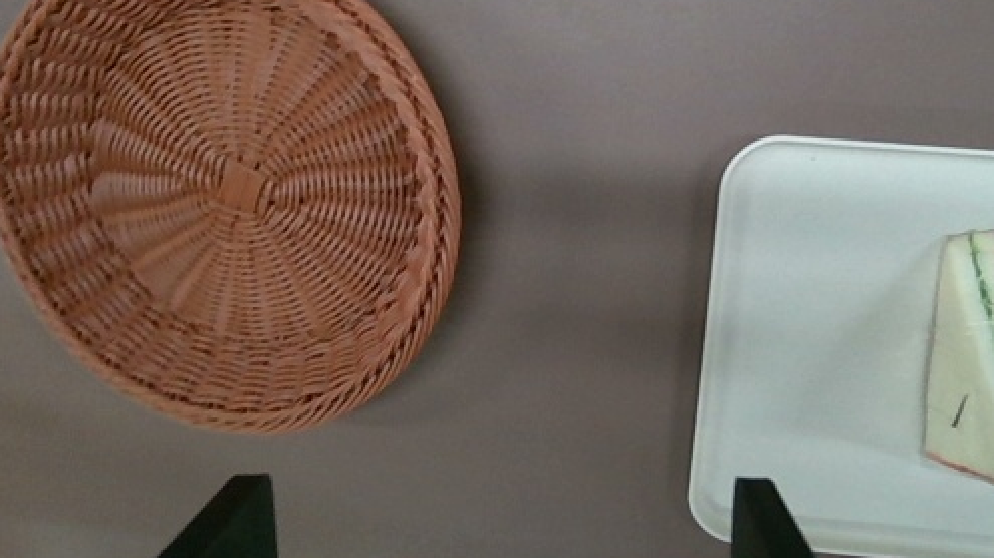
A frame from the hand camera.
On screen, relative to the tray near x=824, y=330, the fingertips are lower.
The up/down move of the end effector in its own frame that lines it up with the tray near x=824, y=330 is 6cm down.
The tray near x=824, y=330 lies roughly 35cm from the fingertips.
